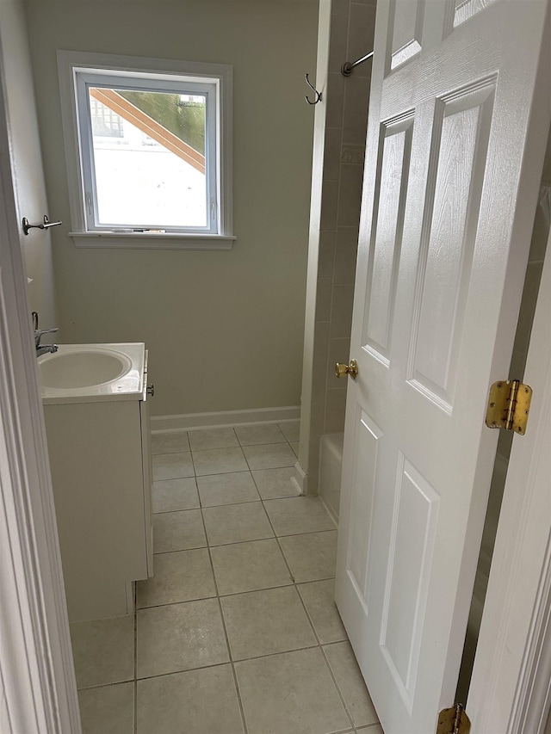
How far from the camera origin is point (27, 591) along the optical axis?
70 cm

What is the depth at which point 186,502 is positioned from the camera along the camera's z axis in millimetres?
2521

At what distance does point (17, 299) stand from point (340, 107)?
1.93 metres

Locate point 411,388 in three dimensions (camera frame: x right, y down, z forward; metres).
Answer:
(0.32, 0.05, 1.19)

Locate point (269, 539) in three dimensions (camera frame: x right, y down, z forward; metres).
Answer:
(-0.02, 0.77, 2.25)

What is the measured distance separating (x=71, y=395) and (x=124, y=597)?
2.58 ft

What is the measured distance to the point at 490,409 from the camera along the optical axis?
891 mm

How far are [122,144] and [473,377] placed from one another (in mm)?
2597

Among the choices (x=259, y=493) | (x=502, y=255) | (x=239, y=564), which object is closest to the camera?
(x=502, y=255)

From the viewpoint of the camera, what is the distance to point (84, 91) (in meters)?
2.71

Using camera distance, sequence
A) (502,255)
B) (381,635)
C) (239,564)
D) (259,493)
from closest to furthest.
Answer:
(502,255) < (381,635) < (239,564) < (259,493)

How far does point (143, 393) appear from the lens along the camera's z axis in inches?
63.8

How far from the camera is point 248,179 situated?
117 inches

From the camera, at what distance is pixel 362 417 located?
1528mm

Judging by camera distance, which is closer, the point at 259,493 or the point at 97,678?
the point at 97,678

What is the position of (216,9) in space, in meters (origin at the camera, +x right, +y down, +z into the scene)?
(-0.31, -1.89, 2.68)

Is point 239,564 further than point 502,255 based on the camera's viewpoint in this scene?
Yes

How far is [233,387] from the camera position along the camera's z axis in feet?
11.0

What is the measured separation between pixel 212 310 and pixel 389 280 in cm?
198

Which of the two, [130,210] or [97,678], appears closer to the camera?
[97,678]

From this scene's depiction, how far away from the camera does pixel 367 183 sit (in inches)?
57.2

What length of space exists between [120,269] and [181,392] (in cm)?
85

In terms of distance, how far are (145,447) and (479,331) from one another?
1210 mm
